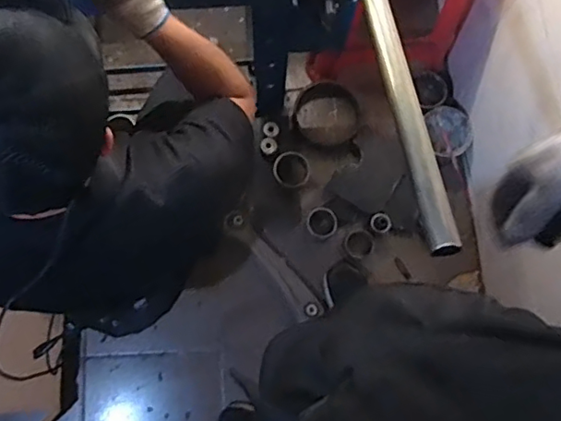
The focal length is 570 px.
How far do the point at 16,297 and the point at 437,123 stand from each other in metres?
0.970

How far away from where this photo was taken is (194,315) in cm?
134.3

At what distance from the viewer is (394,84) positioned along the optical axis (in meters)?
0.671

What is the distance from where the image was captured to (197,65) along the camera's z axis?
32.01 inches

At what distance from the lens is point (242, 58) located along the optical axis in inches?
55.94

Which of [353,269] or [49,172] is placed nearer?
[49,172]

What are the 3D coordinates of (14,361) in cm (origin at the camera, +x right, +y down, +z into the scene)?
(-46.1, 25.8, 99.3)

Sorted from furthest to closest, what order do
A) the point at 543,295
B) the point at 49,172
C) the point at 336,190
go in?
the point at 336,190, the point at 543,295, the point at 49,172

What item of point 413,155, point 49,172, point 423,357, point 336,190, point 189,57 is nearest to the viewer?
point 423,357

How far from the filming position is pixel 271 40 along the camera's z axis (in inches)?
41.84

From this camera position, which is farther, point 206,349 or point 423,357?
point 206,349

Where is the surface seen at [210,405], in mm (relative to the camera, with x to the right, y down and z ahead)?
(-160, 435, 1341)

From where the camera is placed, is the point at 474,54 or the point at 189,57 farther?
the point at 474,54

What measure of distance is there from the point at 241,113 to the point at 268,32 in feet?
0.955

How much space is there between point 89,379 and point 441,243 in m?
0.983

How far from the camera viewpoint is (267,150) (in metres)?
1.338

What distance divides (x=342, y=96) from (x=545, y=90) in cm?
52.2

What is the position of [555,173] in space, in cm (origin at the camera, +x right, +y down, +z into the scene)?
(22.5, -3.3, 48.5)

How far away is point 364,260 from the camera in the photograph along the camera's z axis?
1.329 meters

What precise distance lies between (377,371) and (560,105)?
746mm

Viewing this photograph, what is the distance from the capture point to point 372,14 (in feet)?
2.360

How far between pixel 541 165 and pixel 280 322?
2.994ft

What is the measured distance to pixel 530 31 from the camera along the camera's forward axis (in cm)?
102.9
